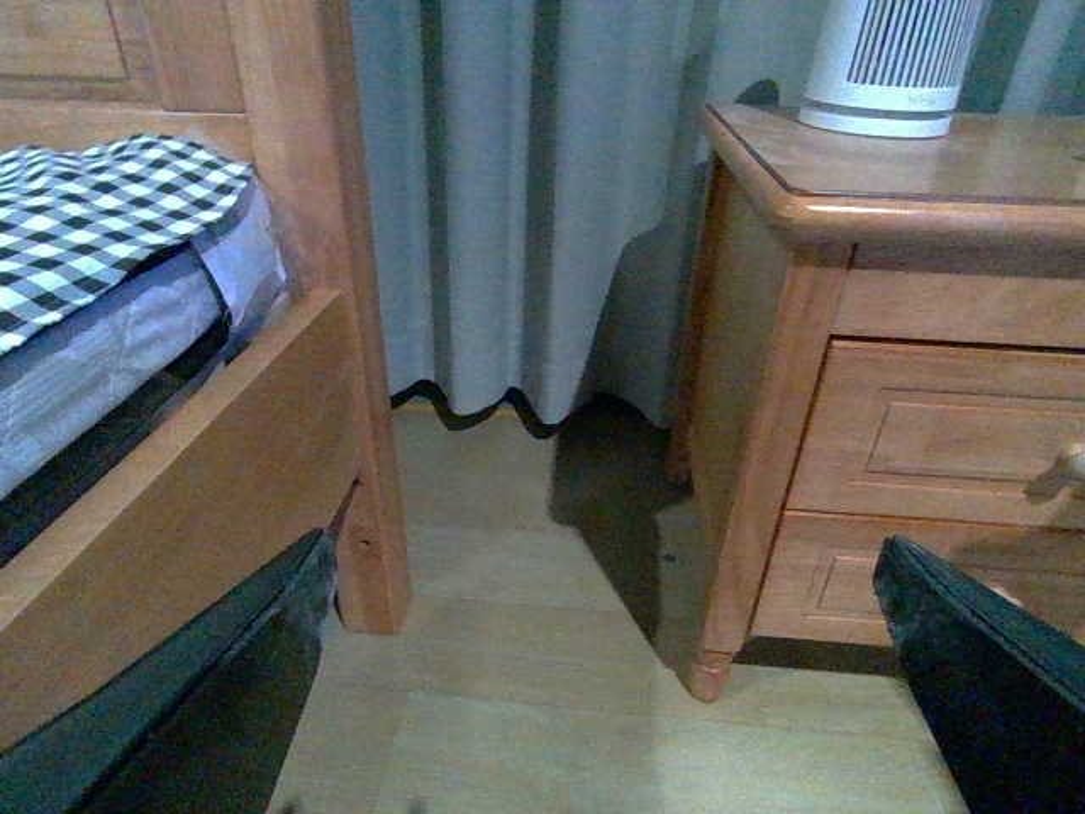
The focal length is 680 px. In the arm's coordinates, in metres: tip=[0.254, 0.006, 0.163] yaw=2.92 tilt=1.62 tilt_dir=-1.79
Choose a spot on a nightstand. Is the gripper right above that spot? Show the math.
Nightstand: pixel (812, 189)
Spot straight below the gripper: below the picture
Error right in the picture ≈ 0.150 m
Error up in the picture ≈ 0.330 m
Picture right, in the arm's axes = (cos(yaw), sin(yaw)) = (cos(2.92), sin(2.92)) = (-0.976, 0.220)
Picture up, in the arm's axes = (-sin(yaw), cos(yaw)) = (-0.220, -0.976)
Move = error right * picture right + error up * picture up = 0.150 * (-0.976, 0.220) + 0.330 * (-0.220, -0.976) = (-0.219, -0.289) m
New position = tip + move = (0.254, 0.006) + (-0.219, -0.289) = (0.035, -0.283) m
Distance to move = sqrt((-0.219)^2 + (-0.289)^2) = 0.363 m
Lined up (within 0.02 m)? 0.363 >= 0.02, so no
